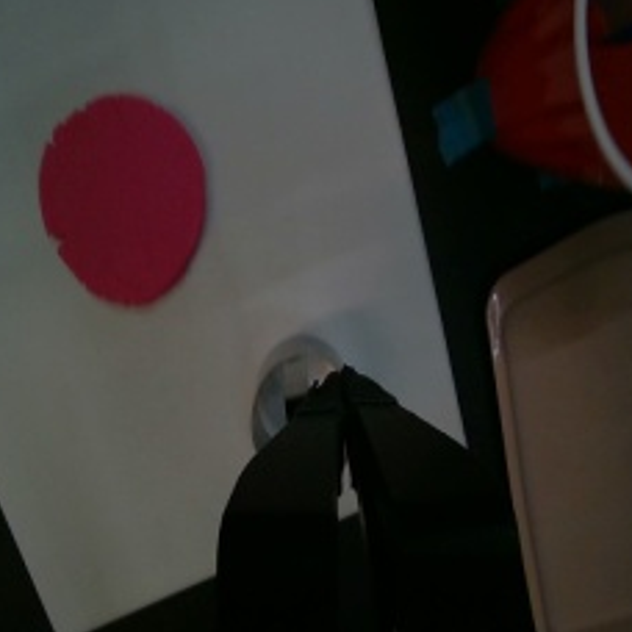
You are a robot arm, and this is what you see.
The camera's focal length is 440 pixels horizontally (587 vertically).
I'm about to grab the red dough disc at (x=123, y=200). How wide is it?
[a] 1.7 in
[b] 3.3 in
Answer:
[b] 3.3 in
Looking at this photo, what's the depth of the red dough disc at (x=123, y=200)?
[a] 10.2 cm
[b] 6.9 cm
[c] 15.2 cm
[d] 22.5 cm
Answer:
[d] 22.5 cm
